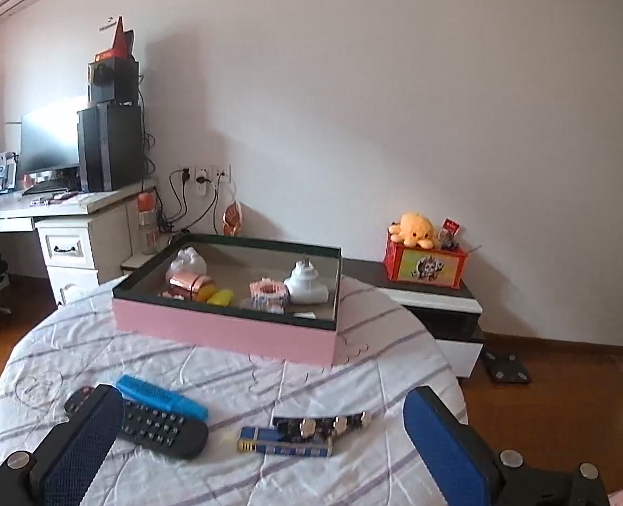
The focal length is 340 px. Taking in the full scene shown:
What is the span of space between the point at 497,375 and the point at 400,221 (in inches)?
35.43

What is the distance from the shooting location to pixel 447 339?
1.228 metres

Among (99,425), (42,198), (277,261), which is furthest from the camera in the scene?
(42,198)

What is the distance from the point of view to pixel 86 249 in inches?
40.21

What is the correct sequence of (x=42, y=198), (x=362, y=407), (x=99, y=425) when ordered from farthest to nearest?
(x=42, y=198), (x=362, y=407), (x=99, y=425)

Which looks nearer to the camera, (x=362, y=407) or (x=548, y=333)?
(x=362, y=407)

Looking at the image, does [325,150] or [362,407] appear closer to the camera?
[362,407]

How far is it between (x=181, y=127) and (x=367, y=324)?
1350 millimetres

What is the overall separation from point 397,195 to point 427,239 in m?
0.264

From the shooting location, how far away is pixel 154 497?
0.178m

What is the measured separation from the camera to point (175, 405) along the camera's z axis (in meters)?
0.262

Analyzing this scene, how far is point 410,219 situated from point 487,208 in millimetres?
472

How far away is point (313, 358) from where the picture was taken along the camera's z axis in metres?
0.363

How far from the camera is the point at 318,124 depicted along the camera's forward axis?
1380 mm

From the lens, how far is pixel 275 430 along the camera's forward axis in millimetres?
254

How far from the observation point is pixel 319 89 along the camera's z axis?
52.40 inches

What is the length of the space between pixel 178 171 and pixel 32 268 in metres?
1.386

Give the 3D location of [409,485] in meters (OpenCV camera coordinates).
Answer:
(0.088, 0.183, 0.216)

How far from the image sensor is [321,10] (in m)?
1.206

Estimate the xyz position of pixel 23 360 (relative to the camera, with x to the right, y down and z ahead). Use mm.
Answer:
(-344, 121, 276)

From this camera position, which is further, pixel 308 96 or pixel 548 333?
pixel 548 333

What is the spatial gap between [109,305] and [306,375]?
0.309 metres

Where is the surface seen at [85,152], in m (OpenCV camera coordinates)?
(-0.891, -0.442, 1.093)
